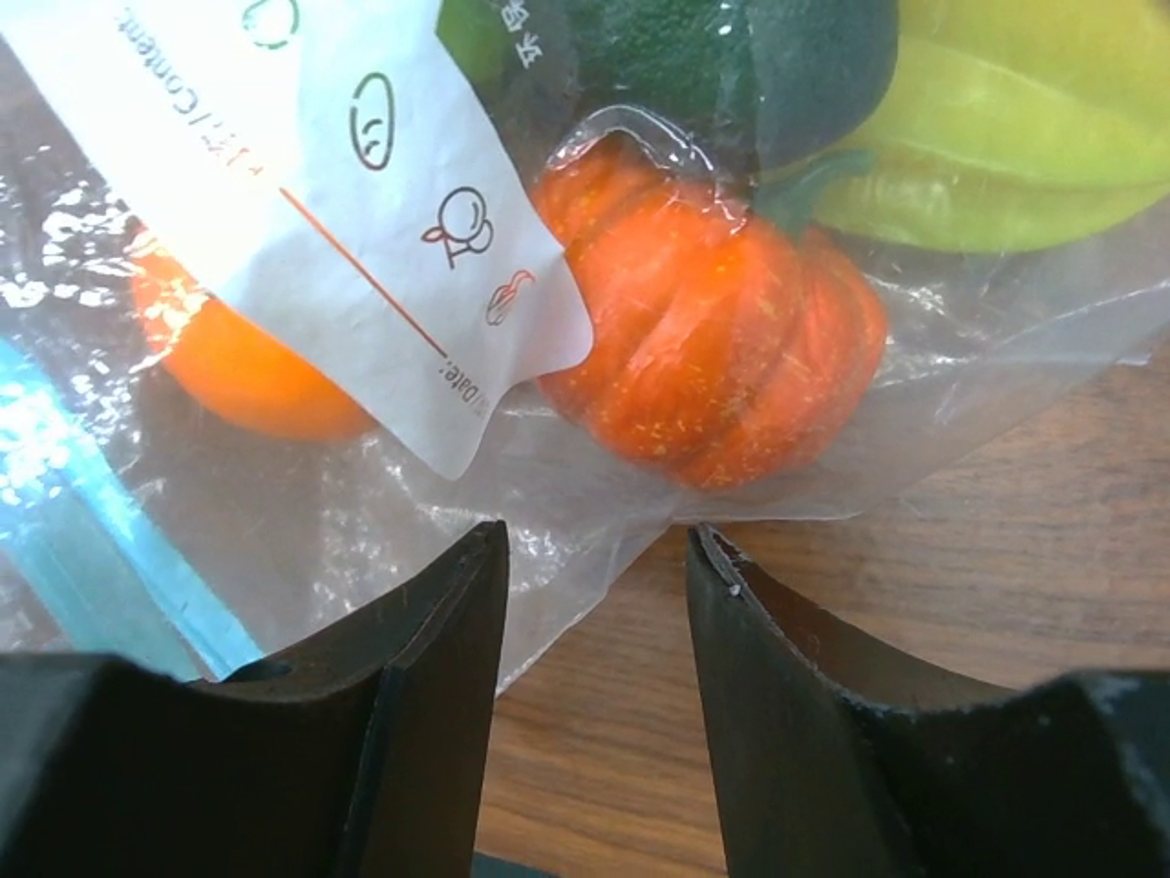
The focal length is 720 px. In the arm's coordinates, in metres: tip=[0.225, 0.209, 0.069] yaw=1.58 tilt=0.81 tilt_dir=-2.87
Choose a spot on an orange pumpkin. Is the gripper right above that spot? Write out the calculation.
Orange pumpkin: pixel (741, 337)
Where the gripper would land: (643, 498)
Offset right in the image: about 0.030 m
Offset up in the image: about 0.039 m
Image right, in the arm's axes = (cos(yaw), sin(yaw)) = (cos(1.58), sin(1.58)) = (-0.009, 1.000)
Image up, in the arm's axes = (-sin(yaw), cos(yaw)) = (-1.000, -0.009)
Move = offset right * image right + offset up * image up = 0.030 * (-0.009, 1.000) + 0.039 * (-1.000, -0.009) = (-0.039, 0.030) m
Goal = tip + move = (0.225, 0.209) + (-0.039, 0.030) = (0.186, 0.239) m
Length of the move = sqrt((-0.039)^2 + 0.030^2) = 0.049 m
Lined up (within 0.02 m)? 0.049 >= 0.02, so no
